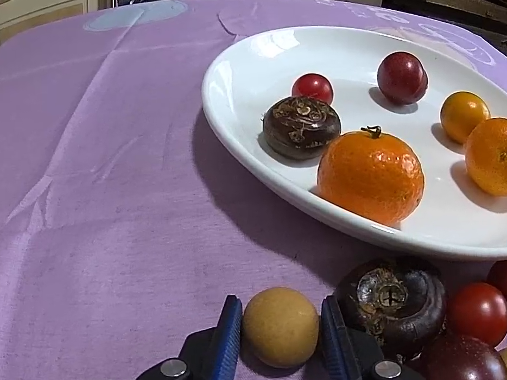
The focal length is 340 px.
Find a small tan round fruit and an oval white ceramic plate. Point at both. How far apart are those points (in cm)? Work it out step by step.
Small tan round fruit: pixel (280, 322), depth ≈ 10.4 cm
Oval white ceramic plate: pixel (458, 222), depth ≈ 16.5 cm
Gap in the image plane ≈ 10.1 cm
Depth gap = 16.5 - 10.4 = 6.1 cm
Straight-line distance = √(gap in the image plane² + depth gap²) = √(10.1² + 6.1²) = 11.8 cm
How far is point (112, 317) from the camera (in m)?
0.122
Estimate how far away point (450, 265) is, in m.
0.157
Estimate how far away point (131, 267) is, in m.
0.139
